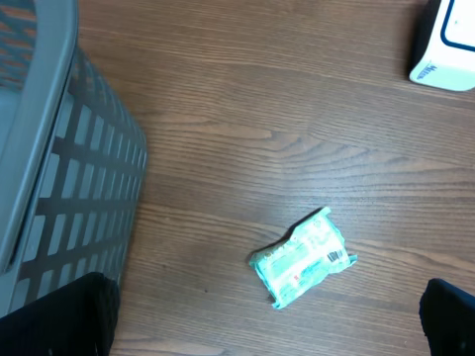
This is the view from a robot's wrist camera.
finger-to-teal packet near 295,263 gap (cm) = 30
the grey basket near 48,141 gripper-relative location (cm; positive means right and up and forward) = -10, 2, 7
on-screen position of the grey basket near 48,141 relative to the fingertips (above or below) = above
